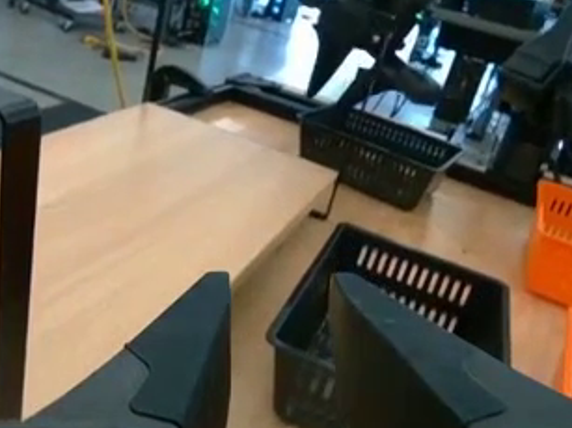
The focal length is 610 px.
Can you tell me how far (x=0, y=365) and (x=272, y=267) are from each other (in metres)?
0.31

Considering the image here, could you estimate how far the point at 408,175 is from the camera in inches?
24.50

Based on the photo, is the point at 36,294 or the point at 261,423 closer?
the point at 36,294

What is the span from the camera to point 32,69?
357.0 centimetres

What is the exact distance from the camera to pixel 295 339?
1.103 feet

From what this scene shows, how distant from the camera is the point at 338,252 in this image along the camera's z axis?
0.42 meters

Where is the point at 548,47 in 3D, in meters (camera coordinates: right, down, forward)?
(0.281, -0.180, 0.675)

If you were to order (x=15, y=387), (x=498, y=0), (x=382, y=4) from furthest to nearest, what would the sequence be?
(x=498, y=0) → (x=382, y=4) → (x=15, y=387)

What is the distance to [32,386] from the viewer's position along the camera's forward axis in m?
0.23

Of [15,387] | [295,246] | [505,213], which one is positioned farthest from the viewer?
[505,213]

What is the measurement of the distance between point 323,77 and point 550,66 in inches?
9.52

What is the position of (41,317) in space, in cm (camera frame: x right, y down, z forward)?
(-11.3, 4.8, 26.9)

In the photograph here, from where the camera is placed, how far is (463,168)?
2.480 feet

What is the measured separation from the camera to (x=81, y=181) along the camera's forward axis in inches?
15.56

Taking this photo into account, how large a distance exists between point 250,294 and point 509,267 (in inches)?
10.69

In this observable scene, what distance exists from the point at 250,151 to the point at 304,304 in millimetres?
221

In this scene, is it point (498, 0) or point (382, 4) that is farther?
point (498, 0)

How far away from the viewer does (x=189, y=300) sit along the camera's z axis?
9.1 cm

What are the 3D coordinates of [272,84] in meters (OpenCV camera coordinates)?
(-0.020, -0.185, 0.863)

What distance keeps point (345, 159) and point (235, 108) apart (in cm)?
20.6

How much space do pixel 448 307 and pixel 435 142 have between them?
36.9 centimetres

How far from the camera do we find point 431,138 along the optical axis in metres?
0.75

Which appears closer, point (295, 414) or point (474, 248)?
point (295, 414)
